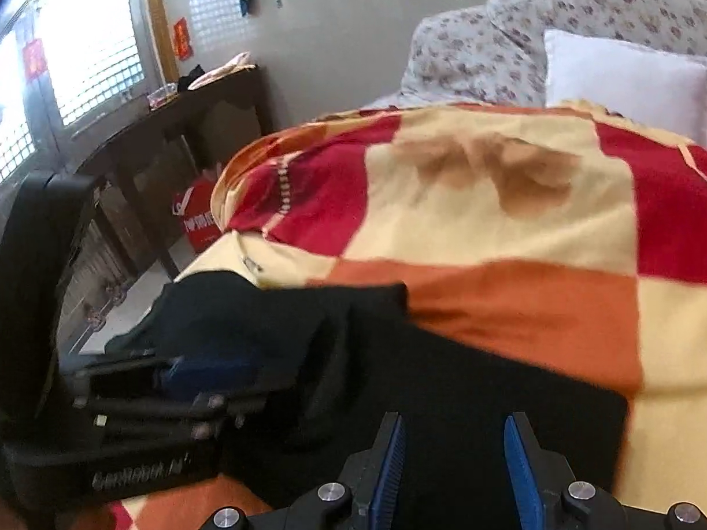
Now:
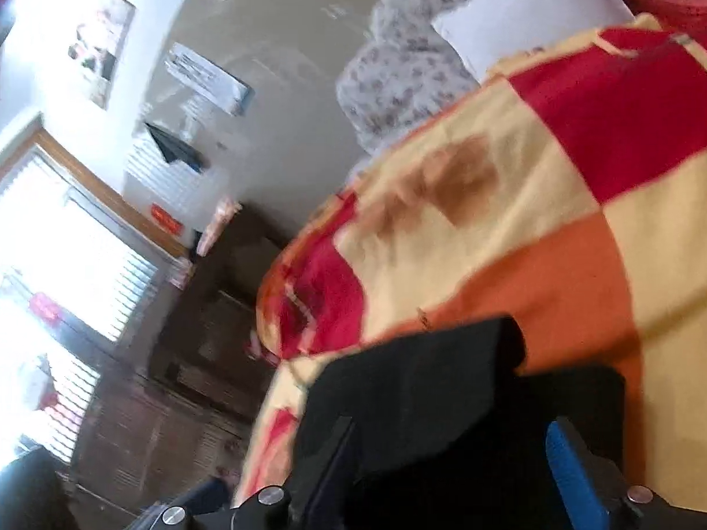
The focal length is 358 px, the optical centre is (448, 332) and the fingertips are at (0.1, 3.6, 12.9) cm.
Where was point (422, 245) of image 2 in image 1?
[457, 206]
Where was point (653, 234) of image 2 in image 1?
[669, 321]
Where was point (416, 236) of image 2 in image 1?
[457, 195]
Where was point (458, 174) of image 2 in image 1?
[534, 170]
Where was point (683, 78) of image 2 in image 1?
out of view
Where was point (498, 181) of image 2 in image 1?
[565, 199]
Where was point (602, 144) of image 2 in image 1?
[664, 231]
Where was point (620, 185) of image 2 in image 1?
[660, 269]
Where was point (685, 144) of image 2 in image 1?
out of view
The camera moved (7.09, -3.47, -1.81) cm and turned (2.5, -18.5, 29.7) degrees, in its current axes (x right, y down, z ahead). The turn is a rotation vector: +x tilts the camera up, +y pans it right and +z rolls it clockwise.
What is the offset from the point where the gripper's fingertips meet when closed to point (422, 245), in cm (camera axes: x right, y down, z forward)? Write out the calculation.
Match in image 1: (457, 206)
Lens distortion: small
Corrected for the turn = (457, 206) rotated by (-2.5, 18.5, -29.7) degrees = (508, 202)
Shift in x = 508 − 422 = 86 px
Pixels from centre = 508 − 448 = 60 px
Depth = (focal length × move right − pixels from centre × move ahead) ÷ shift = (358 × 7.09 − 60 × (-1.81)) ÷ 86 = (2538.22 − (-108.6)) ÷ 86 = 2646.82 ÷ 86 = 30.8 cm
Right of the camera ≈ -2.2 cm
Down from the camera ≈ -7.7 cm
Offset = (right, down, depth) − fingertips = (-2.2, -7.7, 30.8) − (0.1, 3.6, 12.9) = (-2.3, -11.3, 17.9) cm
If I closed now, would that point be between the fingertips? no
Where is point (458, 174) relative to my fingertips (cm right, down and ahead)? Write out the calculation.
Match in image 1: (534, 170)
Lens distortion: large, but it mostly cancels out here
Corrected for the turn = (534, 170) rotated by (-2.5, 18.5, -29.7) degrees = (561, 120)
Shift in x = 561 − 458 = 103 px
Pixels from centre = 561 − 448 = 113 px
Depth = (focal length × move right − pixels from centre × move ahead) ÷ shift = (358 × 7.09 − 113 × (-1.81)) ÷ 103 = (2538.22 − (-204.53)) ÷ 103 = 2742.75 ÷ 103 = 26.6 cm
Right of the camera ≈ 0.8 cm
Down from the camera ≈ -12.7 cm
Offset = (right, down, depth) − fingertips = (0.8, -12.7, 26.6) − (0.1, 3.6, 12.9) = (0.7, -16.3, 13.7) cm
If I closed now, would that point be between the fingertips? no
